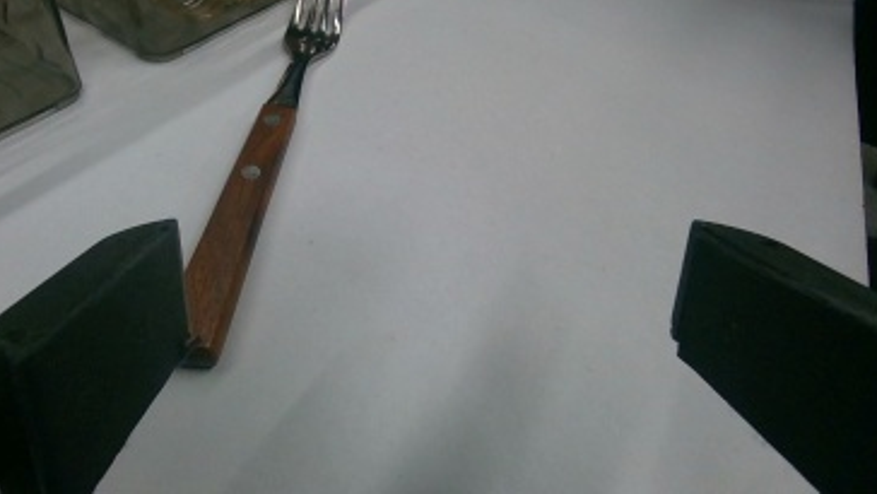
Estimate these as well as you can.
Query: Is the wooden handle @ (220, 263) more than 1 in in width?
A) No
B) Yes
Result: A) No
